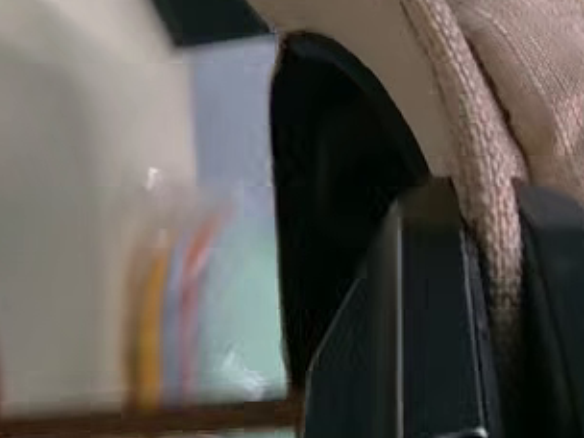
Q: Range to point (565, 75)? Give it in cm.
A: Maybe 10.8 cm.
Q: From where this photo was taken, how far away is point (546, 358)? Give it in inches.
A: Somewhere near 2.5 in.
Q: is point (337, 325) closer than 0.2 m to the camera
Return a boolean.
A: true
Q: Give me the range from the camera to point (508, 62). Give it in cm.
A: Looks like 11.0 cm.
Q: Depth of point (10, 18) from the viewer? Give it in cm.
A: I'd estimate 39.5 cm.
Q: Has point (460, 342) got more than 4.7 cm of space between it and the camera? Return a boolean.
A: true
